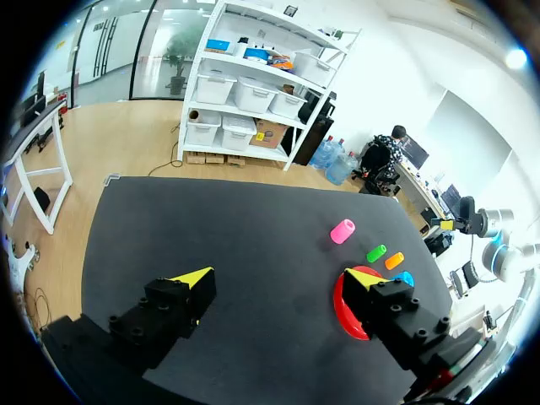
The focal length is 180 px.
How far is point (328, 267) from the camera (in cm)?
35.0
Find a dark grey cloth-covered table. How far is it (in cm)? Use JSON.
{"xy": [219, 235], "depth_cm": 29.5}
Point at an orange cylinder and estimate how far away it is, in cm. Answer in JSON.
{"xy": [394, 261], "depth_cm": 41.0}
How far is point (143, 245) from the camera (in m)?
0.21
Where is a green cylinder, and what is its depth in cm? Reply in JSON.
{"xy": [376, 251], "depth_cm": 40.0}
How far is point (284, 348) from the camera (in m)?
0.21
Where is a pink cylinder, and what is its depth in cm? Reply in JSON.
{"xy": [341, 230], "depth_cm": 39.7}
